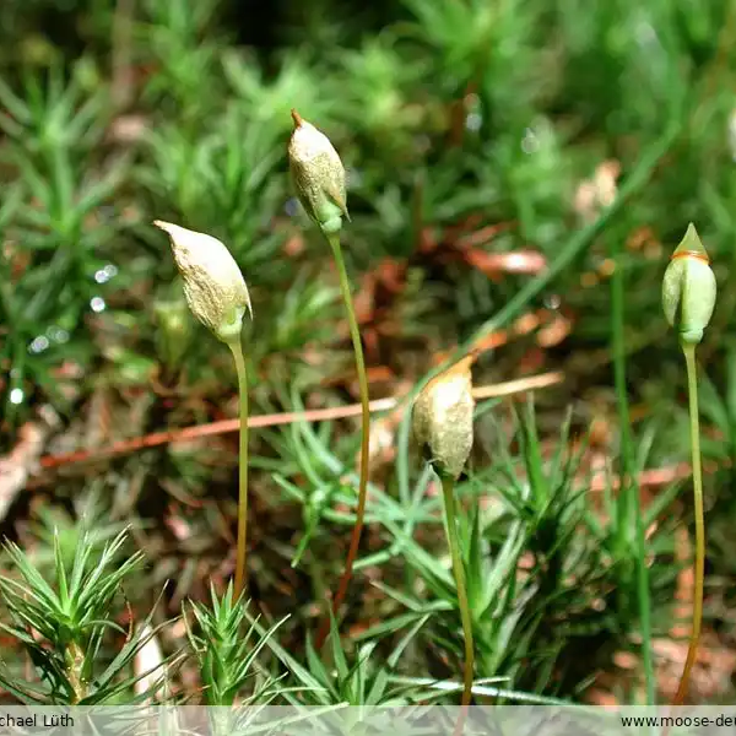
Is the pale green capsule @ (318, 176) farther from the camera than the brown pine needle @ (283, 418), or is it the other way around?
the brown pine needle
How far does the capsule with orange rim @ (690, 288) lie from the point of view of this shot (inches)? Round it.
roughly 3 in
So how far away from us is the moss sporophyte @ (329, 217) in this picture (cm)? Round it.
roughly 9 cm
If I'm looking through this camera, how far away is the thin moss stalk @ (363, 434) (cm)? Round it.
roughly 9 cm
